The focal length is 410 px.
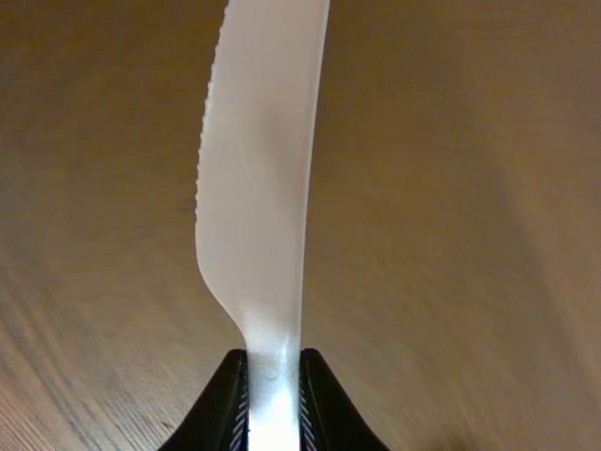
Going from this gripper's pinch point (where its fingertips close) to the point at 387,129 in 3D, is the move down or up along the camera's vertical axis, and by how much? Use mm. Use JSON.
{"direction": "up", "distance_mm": 80}

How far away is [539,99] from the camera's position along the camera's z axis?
21.2cm

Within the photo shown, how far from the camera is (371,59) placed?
19.2 cm

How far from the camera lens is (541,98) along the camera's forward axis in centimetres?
21.3

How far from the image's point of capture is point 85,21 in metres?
0.17

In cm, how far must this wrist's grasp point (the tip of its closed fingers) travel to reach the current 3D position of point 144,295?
11.8

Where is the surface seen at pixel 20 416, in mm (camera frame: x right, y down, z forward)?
(-137, 93, 189)

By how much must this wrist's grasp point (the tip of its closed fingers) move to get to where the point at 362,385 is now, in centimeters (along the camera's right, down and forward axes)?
(4.0, 5.3, 12.9)

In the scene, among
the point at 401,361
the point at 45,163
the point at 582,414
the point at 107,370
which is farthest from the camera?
the point at 582,414

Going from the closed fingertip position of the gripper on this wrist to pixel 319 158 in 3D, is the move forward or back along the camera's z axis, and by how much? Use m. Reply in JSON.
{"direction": "forward", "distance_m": 0.101}

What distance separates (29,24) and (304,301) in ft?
0.57

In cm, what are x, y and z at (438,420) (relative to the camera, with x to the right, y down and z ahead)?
(8.0, 11.3, 23.9)

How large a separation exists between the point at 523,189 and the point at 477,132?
0.04 m

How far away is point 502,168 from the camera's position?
0.708 feet

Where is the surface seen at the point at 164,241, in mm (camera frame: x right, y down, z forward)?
(-64, 7, 188)

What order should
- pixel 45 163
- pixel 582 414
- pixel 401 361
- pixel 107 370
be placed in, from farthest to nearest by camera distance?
pixel 582 414, pixel 401 361, pixel 107 370, pixel 45 163

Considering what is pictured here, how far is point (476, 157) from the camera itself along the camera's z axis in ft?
0.69

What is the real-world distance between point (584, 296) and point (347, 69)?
0.618ft

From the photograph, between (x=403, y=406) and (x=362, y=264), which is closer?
(x=362, y=264)

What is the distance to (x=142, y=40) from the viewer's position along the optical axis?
17.1cm

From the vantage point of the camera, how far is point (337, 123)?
195mm

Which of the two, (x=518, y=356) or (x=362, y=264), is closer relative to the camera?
(x=362, y=264)

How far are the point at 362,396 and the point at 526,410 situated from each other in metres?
0.11

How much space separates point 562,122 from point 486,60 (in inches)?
2.15

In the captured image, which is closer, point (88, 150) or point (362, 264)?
point (88, 150)

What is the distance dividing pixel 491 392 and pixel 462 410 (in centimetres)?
2.0

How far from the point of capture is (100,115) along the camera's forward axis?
0.567 feet
